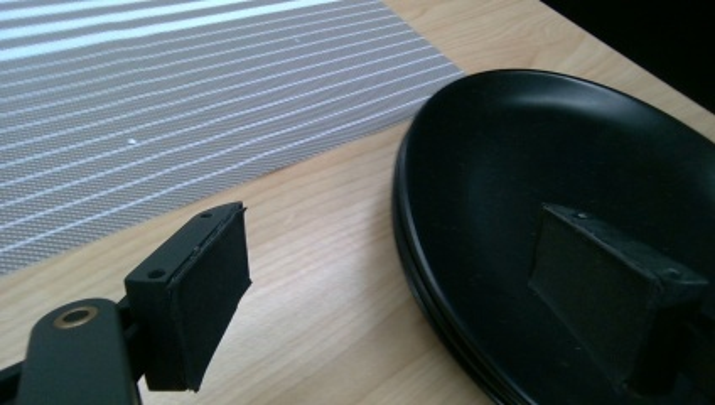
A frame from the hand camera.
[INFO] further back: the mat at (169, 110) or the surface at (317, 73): surface at (317, 73)
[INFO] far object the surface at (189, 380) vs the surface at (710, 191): surface at (710, 191)
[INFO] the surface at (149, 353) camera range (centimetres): 7
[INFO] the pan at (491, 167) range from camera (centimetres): 21
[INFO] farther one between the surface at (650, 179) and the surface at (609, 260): surface at (650, 179)
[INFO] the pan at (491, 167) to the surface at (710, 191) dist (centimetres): 13
